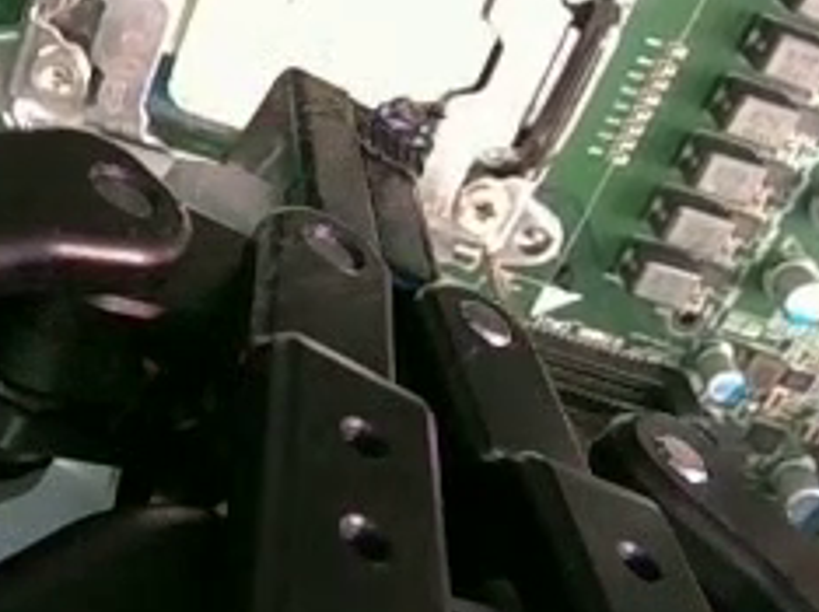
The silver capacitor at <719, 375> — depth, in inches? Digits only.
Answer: 9
